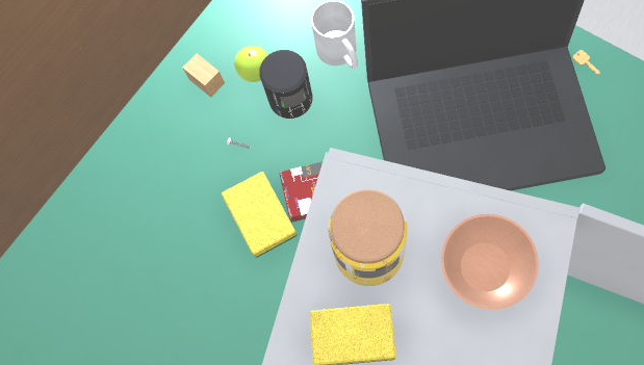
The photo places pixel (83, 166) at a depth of 121.3 cm.
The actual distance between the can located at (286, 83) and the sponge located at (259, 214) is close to 20.8 cm.
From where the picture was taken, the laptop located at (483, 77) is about 119.5 cm away.
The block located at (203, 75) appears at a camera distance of 119.7 cm.
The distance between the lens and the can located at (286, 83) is 111.0 cm.
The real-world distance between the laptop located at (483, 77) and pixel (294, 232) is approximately 40.8 cm.
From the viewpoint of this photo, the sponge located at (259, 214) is 113.5 cm away.
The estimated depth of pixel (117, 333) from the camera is 112.3 cm.
